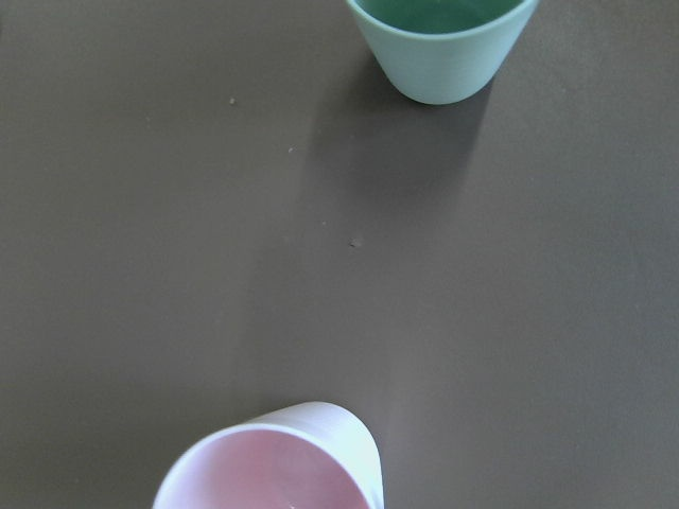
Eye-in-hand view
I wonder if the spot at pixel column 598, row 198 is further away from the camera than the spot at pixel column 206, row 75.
no
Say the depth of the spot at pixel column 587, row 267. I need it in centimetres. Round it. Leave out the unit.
22
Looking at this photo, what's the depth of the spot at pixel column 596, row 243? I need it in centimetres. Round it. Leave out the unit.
22
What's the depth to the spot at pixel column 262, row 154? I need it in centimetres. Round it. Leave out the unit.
25
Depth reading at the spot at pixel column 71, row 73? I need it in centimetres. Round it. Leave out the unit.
28
